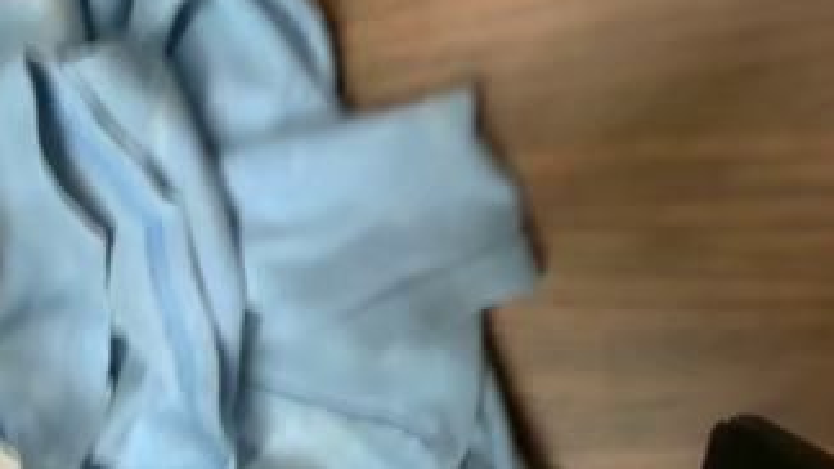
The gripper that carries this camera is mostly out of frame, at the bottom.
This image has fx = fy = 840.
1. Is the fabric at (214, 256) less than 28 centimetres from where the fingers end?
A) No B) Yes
B
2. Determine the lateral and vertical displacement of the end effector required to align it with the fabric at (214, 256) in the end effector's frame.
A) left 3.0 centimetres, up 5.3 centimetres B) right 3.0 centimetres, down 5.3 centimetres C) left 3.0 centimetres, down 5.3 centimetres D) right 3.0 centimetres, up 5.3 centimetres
C
